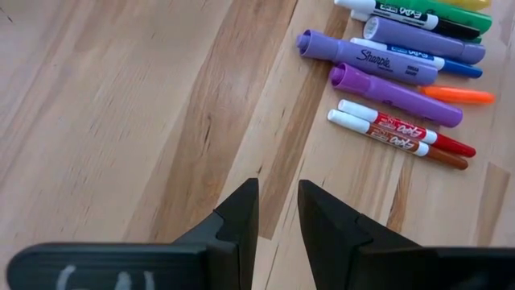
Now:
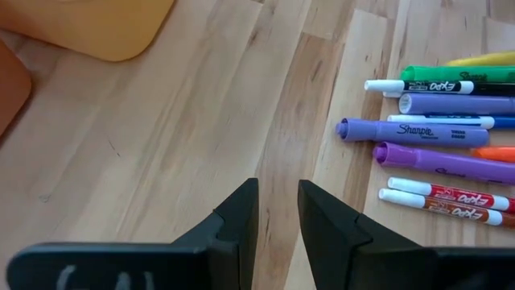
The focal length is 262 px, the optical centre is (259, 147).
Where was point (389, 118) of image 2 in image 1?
[351, 40]
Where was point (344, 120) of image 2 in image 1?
[307, 32]
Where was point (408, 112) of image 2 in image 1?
[371, 38]
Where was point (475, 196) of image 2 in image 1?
[412, 127]
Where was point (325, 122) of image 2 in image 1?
[286, 30]
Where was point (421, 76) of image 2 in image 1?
[392, 2]
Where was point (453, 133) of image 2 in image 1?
[408, 69]
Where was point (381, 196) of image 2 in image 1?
[329, 117]
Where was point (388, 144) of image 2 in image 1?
[346, 66]
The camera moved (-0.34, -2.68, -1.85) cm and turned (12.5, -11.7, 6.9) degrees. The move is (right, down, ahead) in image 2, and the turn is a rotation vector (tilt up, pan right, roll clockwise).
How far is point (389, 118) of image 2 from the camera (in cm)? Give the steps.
Same point in image 1: (351, 40)
Lens distortion: small
Without the rotation = (351, 40) rotated by (-12.5, 11.7, -6.9) degrees = (397, 82)
Shift in y = 82 − 118 = -36 px
Pixels from centre = 82 − 147 = -65 px
Depth = (focal length × move down − pixels from centre × move ahead) / shift = (262 × (-2.68) − (-65) × (-1.85)) / (-36) = (-702.16 − 120.25) / (-36) = -822.41 / (-36) = 22.8 cm
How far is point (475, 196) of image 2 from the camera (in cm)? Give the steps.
Same point in image 1: (412, 127)
Lens distortion: small
Without the rotation = (412, 127) rotated by (-12.5, 11.7, -6.9) degrees = (494, 161)
Shift in y = 161 − 196 = -35 px
Pixels from centre = 161 − 147 = 14 px
Depth = (focal length × move down − pixels from centre × move ahead) / shift = (262 × (-2.68) − 14 × (-1.85)) / (-35) = (-702.16 − (-25.9)) / (-35) = -676.26 / (-35) = 19.3 cm
